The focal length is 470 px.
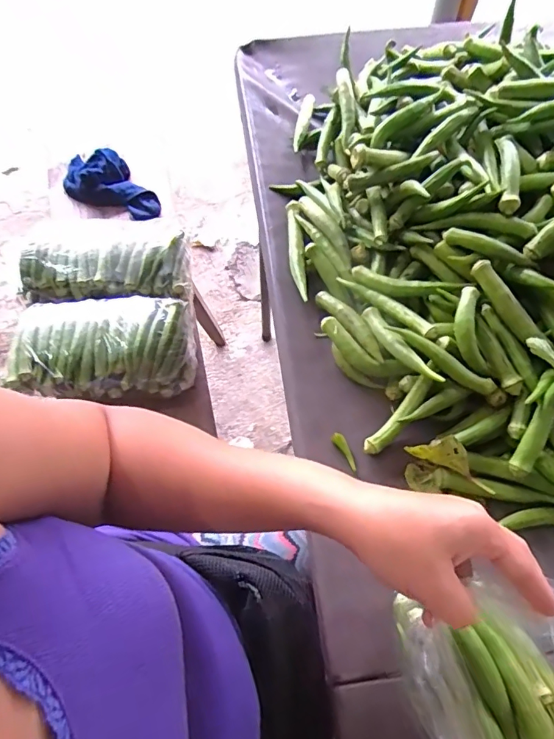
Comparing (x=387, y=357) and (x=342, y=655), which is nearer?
(x=342, y=655)

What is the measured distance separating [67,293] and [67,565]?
60.9 cm

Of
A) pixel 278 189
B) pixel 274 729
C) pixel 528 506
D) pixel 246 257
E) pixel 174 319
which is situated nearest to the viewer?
pixel 274 729

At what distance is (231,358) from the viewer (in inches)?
52.57

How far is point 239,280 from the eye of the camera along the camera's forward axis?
1.443m

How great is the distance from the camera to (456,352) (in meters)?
0.452

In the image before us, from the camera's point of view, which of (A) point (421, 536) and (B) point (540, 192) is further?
(B) point (540, 192)

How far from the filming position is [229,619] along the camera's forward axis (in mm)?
429

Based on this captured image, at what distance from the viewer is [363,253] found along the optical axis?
53.4cm

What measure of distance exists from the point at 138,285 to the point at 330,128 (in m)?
0.377

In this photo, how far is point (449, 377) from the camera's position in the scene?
0.450 meters

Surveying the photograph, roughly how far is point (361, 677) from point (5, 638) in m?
0.284

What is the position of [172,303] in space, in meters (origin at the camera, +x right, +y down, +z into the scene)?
(-0.165, -0.104, 0.743)

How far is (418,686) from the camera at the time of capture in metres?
0.302

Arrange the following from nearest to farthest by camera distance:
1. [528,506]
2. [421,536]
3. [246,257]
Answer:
[421,536], [528,506], [246,257]

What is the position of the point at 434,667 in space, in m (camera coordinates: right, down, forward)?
(0.099, 0.188, 0.300)

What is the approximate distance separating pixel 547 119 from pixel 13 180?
5.320 feet

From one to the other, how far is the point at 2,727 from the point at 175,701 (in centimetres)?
10.0

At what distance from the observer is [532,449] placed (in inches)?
16.66

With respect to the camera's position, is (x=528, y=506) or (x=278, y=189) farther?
(x=278, y=189)

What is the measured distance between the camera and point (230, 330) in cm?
136.7

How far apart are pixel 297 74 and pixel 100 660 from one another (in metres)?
0.792

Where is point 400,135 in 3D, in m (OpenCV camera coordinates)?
(0.141, -0.268, 0.544)
